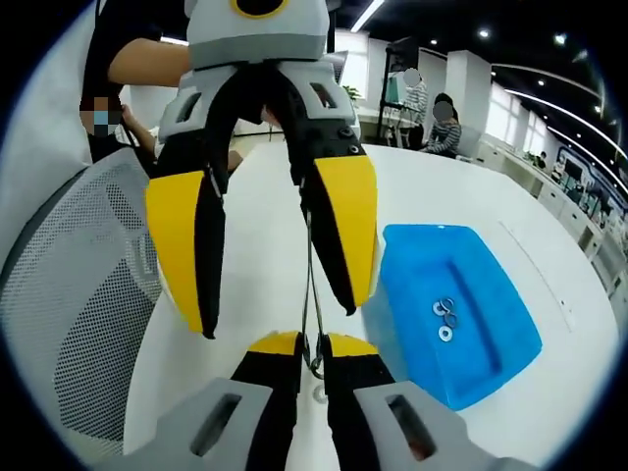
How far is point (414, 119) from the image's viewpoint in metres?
1.867

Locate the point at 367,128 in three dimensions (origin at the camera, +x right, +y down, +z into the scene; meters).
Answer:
(0.677, -1.453, 2.371)

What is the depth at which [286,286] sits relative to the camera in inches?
7.74

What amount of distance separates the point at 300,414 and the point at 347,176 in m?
0.150

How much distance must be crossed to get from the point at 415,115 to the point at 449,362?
2467 millimetres

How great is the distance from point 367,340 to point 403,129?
240.2 centimetres

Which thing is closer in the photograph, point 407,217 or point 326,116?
point 326,116

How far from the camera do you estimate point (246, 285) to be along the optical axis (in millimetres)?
195

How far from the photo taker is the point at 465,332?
0.147 m

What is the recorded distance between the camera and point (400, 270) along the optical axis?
0.157 m

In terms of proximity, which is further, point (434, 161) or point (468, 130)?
point (468, 130)

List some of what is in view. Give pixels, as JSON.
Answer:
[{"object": "tweezers", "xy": [309, 286]}]

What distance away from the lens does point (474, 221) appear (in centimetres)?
30.7

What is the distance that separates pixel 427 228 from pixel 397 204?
149mm

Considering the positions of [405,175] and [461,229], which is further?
[405,175]

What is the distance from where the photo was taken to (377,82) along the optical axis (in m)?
3.138

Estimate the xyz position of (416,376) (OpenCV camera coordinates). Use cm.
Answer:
(7.4, 10.1, 11.5)

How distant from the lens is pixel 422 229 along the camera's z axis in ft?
0.625
